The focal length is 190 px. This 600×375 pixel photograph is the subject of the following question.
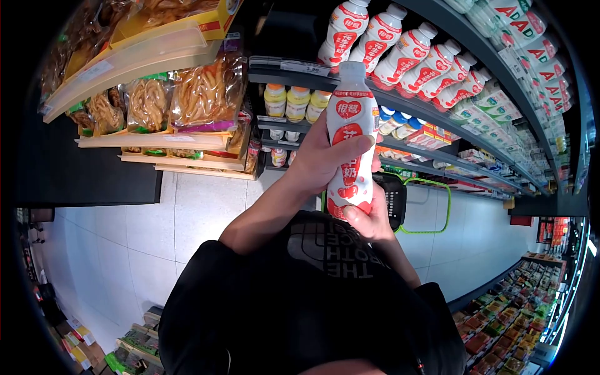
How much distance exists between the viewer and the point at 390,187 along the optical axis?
121.6cm

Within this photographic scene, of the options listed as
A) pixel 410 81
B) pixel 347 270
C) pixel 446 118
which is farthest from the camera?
pixel 446 118

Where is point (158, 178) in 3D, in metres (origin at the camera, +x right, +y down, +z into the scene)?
(-1.093, -0.092, 1.083)

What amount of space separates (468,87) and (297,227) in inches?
19.83

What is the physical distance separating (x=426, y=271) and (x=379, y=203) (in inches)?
69.32

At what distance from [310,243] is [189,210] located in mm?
1211

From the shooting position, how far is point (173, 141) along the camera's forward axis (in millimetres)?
416

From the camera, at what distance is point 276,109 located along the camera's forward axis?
0.550 m

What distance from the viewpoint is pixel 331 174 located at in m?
0.232

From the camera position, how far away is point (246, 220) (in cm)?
30.4

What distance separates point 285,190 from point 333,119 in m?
0.115

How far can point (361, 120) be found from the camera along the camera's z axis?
193mm

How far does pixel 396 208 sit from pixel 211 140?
1.084 metres

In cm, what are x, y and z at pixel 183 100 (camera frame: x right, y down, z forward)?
(-29.7, -21.5, 34.6)

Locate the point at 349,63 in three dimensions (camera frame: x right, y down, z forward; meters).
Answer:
(0.045, -0.141, 0.176)

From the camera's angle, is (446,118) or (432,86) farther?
(446,118)

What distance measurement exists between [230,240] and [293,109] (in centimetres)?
41.9

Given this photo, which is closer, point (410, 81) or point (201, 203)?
point (410, 81)

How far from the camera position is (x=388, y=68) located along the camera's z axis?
31.6cm

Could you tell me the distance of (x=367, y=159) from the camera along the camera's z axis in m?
0.228

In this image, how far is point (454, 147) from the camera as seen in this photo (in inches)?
29.75

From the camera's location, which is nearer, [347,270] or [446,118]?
[347,270]

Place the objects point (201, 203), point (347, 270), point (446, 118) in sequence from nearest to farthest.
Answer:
point (347, 270), point (446, 118), point (201, 203)
